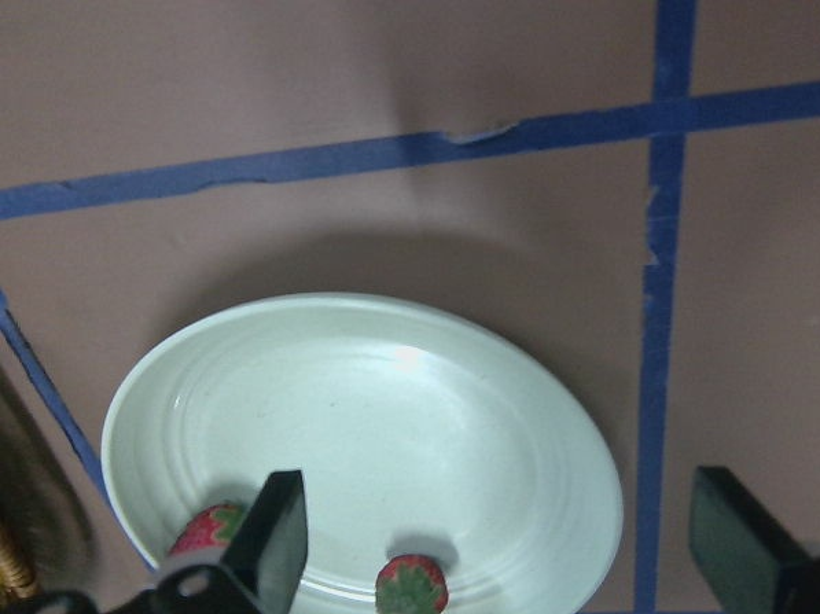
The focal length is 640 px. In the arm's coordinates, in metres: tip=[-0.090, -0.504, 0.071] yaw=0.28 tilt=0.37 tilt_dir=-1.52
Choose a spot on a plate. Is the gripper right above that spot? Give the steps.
Plate: pixel (437, 445)
Where the gripper would land: (503, 361)
Offset right in the picture ≈ -0.025 m
Offset up in the picture ≈ -0.050 m
Picture right, in the arm's axes = (cos(yaw), sin(yaw)) = (cos(0.28), sin(0.28)) = (0.961, 0.276)
Picture up, in the arm's axes = (-sin(yaw), cos(yaw)) = (-0.276, 0.961)
Move = offset right · picture right + offset up · picture up = -0.025 · (0.961, 0.276) + (-0.050) · (-0.276, 0.961) = (-0.010, -0.055) m
Goal = tip + move = (-0.090, -0.504) + (-0.010, -0.055) = (-0.100, -0.559) m
Length of the move = √((-0.010)² + (-0.055)²) = 0.056 m
Lined up (within 0.02 m)? 0.056 ≥ 0.02, so no
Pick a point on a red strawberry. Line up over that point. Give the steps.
Red strawberry: pixel (410, 584)
Where the gripper would land: (503, 361)
Offset right in the picture ≈ -0.038 m
Offset up in the picture ≈ -0.116 m
Picture right, in the arm's axes = (cos(yaw), sin(yaw)) = (cos(0.28), sin(0.28)) = (0.961, 0.276)
Picture up, in the arm's axes = (-sin(yaw), cos(yaw)) = (-0.276, 0.961)
Move = offset right · picture right + offset up · picture up = -0.038 · (0.961, 0.276) + (-0.116) · (-0.276, 0.961) = (-0.005, -0.122) m
Goal = tip + move = (-0.090, -0.504) + (-0.005, -0.122) = (-0.095, -0.626) m
Length of the move = √((-0.005)² + (-0.122)²) = 0.122 m
Lined up before moving (within 0.02 m)? 0.122 ≥ 0.02, so no
